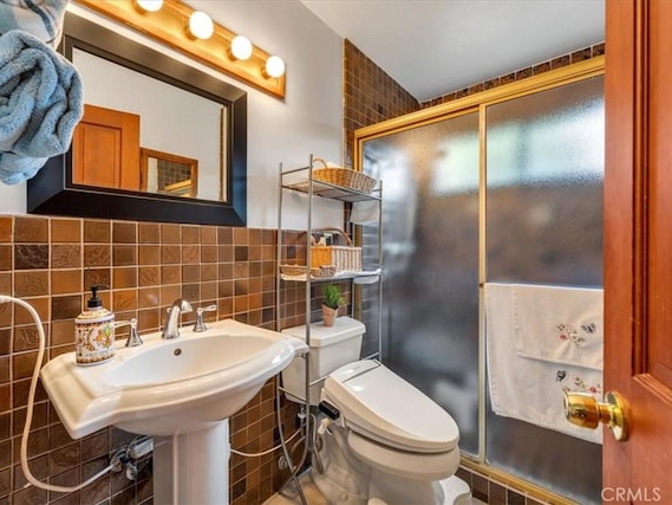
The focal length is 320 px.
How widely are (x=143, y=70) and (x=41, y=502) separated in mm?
1276

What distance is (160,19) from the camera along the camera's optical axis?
3.49 feet

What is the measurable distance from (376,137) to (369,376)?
1.31m

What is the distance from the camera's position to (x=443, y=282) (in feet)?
5.46

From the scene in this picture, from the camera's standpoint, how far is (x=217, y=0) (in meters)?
1.23

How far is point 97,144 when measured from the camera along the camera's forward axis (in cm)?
94

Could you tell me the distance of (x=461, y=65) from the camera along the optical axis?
6.69ft

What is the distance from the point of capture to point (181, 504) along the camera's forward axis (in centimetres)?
85

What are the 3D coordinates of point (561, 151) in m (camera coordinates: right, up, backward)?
(0.92, 0.41, -1.35)

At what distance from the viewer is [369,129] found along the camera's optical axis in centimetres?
189

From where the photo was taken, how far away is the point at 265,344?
1009 millimetres

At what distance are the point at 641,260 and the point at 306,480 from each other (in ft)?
5.43

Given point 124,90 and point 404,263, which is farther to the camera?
point 404,263

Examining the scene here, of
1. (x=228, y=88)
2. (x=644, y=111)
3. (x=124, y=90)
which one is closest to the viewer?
(x=644, y=111)

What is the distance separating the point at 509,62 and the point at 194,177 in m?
2.01

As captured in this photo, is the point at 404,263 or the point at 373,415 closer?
the point at 373,415

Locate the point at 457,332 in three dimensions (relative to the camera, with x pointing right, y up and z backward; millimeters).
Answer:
(602, -399, -1619)

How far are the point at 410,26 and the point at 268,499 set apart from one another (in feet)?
7.84

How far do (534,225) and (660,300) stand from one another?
3.71ft

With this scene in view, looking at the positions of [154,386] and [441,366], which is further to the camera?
[441,366]

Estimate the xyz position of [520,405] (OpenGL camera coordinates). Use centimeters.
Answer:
(79, -66, -142)

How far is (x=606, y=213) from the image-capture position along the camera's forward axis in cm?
52

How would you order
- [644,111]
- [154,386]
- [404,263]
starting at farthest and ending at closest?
[404,263]
[154,386]
[644,111]
